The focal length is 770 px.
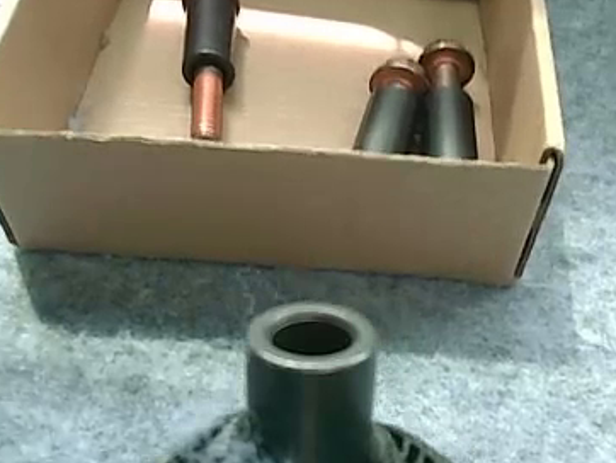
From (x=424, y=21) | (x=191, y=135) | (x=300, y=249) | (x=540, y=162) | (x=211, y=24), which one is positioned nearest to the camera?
(x=540, y=162)

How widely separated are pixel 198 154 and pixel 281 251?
43 millimetres

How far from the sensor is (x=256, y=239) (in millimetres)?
218

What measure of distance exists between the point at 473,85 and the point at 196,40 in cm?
9.9

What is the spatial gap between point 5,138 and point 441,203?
10.9cm

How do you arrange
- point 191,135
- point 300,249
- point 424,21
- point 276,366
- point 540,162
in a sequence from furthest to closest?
point 424,21, point 191,135, point 300,249, point 540,162, point 276,366

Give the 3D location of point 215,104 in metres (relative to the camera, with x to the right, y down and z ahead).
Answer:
(-0.030, -0.041, 0.256)

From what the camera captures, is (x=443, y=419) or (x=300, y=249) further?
(x=300, y=249)

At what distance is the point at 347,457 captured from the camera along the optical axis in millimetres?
100

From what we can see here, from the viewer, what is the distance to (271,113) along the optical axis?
27.0 centimetres

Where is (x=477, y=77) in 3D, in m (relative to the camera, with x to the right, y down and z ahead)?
(0.062, -0.056, 0.284)

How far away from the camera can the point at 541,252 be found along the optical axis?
23.3 centimetres

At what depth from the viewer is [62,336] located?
0.214 meters

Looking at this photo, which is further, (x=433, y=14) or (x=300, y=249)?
(x=433, y=14)

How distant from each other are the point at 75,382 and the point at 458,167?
0.114 meters

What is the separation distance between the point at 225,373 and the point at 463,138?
104mm

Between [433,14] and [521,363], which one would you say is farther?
[433,14]

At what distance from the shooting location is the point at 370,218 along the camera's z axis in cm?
20.6

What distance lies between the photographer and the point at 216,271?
0.748ft

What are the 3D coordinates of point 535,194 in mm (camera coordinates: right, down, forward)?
(57, -9, 192)

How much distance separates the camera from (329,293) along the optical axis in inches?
8.78

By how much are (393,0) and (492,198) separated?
0.144 meters

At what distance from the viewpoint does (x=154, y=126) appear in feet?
0.866
